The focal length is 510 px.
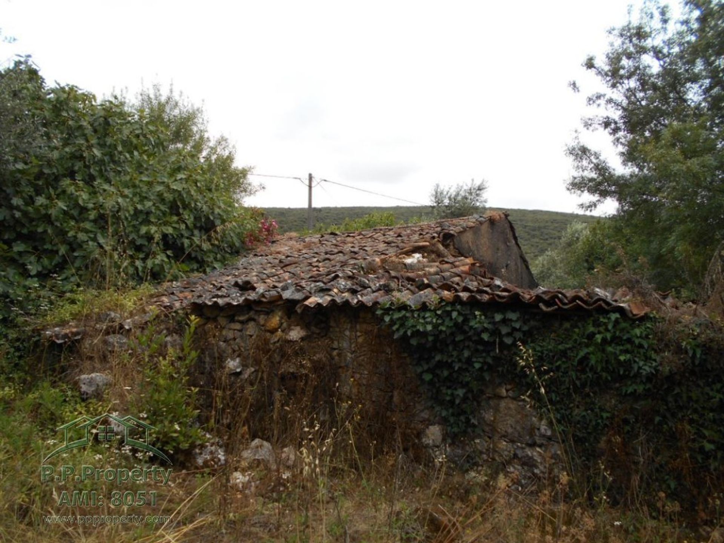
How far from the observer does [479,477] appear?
4.83m

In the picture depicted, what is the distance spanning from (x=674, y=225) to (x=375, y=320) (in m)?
8.31

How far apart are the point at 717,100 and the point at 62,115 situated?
1311 cm

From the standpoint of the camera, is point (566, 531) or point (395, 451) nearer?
point (566, 531)

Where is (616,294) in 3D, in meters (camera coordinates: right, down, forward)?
(2.52, 0.22, 5.04)

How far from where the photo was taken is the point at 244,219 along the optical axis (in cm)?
1038

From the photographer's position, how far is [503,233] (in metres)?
9.98

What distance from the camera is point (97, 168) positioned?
8.26 m

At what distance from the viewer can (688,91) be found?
12445mm

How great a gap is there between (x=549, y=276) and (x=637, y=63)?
28.5 ft

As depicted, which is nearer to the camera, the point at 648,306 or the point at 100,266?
the point at 648,306

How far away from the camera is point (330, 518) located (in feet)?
11.4

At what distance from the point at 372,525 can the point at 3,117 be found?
280 inches

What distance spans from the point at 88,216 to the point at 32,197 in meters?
0.78

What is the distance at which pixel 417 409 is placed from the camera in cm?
545

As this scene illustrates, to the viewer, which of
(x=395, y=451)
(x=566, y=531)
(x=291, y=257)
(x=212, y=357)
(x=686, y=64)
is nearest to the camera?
(x=566, y=531)

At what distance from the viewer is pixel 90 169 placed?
8133mm

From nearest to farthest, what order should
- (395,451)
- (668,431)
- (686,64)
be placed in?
(668,431)
(395,451)
(686,64)

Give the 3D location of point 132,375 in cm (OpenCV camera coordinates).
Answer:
(-246, 111, 546)

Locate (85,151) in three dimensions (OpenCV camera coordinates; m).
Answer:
(-4.40, -1.91, 8.09)

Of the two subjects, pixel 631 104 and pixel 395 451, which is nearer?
pixel 395 451

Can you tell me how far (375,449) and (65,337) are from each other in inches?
167

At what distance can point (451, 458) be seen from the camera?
5.14 metres
